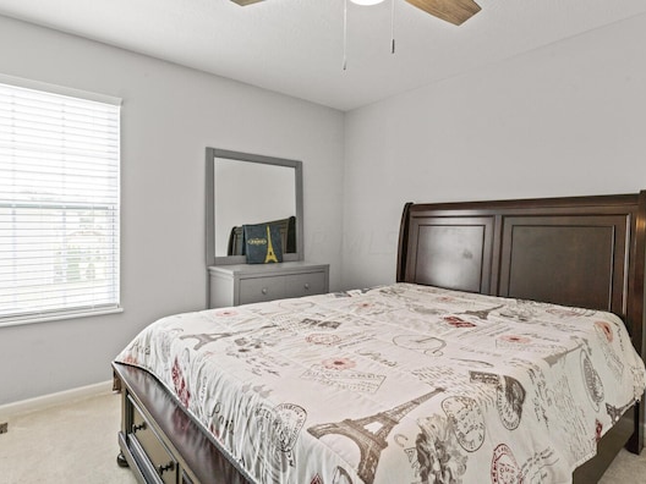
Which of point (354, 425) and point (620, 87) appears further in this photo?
point (620, 87)

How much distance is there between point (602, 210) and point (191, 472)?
254 centimetres

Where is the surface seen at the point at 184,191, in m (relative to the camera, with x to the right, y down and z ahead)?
(-1.11, -0.41, 3.19)

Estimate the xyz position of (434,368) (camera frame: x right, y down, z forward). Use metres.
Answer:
(0.38, 0.43, 1.36)

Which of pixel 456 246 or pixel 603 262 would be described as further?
pixel 456 246

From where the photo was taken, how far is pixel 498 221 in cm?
290

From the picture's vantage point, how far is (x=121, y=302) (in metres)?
2.92

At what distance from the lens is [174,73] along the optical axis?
10.2ft

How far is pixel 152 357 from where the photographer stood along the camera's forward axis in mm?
1854

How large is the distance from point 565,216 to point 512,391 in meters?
1.73

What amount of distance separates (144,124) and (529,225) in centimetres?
284

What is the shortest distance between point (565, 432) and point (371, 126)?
10.5 ft

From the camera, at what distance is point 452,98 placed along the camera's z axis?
3.32m

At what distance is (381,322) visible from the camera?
79.7 inches

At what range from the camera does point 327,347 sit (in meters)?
1.58

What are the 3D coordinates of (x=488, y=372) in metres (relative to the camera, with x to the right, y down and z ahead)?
(0.55, 0.43, 1.33)

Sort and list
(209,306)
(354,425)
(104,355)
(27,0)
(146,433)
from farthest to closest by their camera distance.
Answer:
(209,306)
(104,355)
(27,0)
(146,433)
(354,425)

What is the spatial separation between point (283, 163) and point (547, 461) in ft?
10.2

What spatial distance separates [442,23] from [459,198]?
1.34 meters

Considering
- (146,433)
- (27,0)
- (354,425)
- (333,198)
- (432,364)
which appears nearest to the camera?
(354,425)

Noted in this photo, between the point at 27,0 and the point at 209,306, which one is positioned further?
the point at 209,306

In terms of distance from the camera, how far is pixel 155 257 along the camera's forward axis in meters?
3.07

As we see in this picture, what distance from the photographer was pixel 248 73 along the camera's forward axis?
3.28 metres
